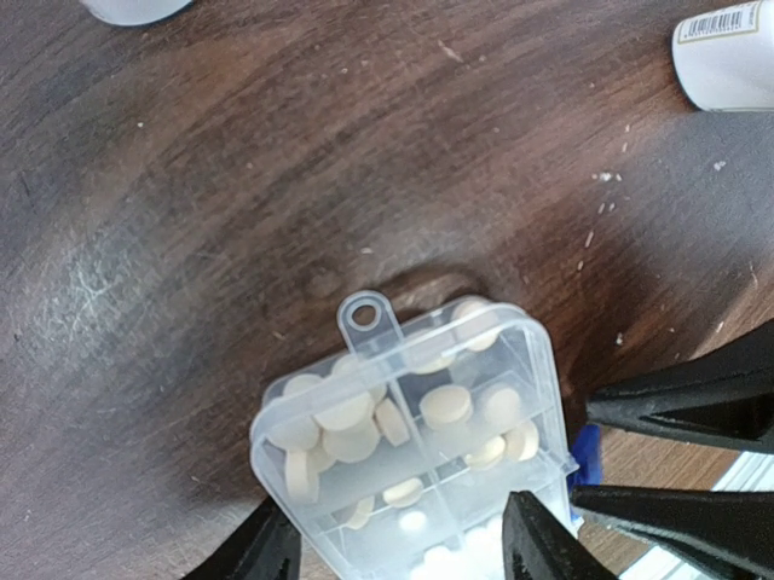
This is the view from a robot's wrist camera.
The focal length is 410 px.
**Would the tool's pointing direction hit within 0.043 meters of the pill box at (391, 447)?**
yes

